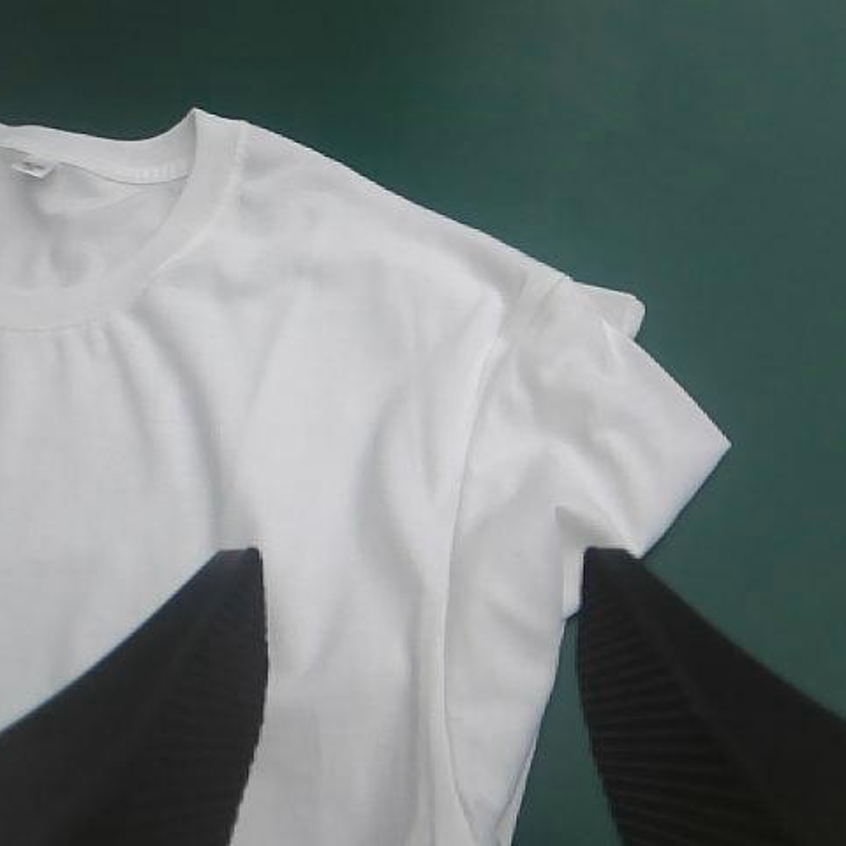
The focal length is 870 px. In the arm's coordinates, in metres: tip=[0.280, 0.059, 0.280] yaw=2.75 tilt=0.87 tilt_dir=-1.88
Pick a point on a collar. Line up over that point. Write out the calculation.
Collar: at (81, 228)
Going straight down, the gripper lands at: (463, 759)
Gap right in the image ≈ -0.176 m
Gap up in the image ≈ 0.232 m
Image right, in the arm's axes = (cos(yaw), sin(yaw)) = (cos(2.75), sin(2.75)) = (-0.924, 0.382)
Image up, in the arm's axes = (-sin(yaw), cos(yaw)) = (-0.382, -0.924)
Move = gap right × image right + gap up × image up = -0.176 × (-0.924, 0.382) + 0.232 × (-0.382, -0.924) = (0.074, -0.282) m
New position = tip + move = (0.280, 0.059) + (0.074, -0.282) = (0.354, -0.223) m
Length of the move = √(0.074² + (-0.282)²) = 0.292 m
Already lined up (within 0.02 m)? 0.292 ≥ 0.02, so no
